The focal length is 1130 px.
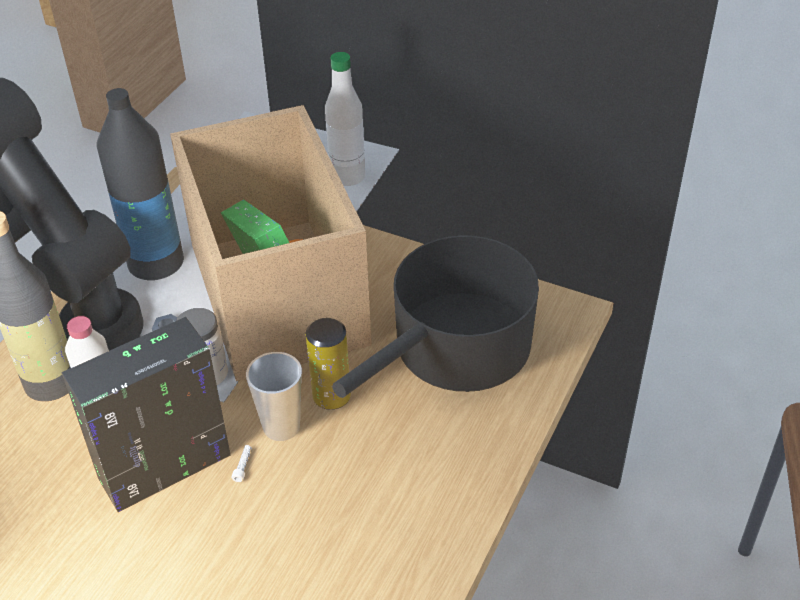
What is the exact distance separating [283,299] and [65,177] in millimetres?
2021

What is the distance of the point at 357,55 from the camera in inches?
79.58

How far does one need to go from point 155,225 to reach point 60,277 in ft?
0.62

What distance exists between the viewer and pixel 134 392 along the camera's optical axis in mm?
1323

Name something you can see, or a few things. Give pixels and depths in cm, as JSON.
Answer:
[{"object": "bottle", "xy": [345, 123], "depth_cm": 179.9}]

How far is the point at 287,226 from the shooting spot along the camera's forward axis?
5.944 feet

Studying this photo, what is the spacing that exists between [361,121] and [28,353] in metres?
0.65

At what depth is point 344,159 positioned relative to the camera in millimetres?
1850

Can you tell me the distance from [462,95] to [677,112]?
0.38 m

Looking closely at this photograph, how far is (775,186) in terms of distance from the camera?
10.613 ft

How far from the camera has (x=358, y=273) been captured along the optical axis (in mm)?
1524

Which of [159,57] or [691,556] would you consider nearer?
[691,556]

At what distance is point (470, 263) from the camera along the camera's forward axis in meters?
1.66

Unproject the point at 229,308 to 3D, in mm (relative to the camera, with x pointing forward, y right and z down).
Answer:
(1488, -224, 11)

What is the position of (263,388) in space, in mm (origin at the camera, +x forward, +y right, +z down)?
(1504, -182, 118)

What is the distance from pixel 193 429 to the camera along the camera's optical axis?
1423mm

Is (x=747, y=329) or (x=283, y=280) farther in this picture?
(x=747, y=329)

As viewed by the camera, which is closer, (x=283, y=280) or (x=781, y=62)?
(x=283, y=280)
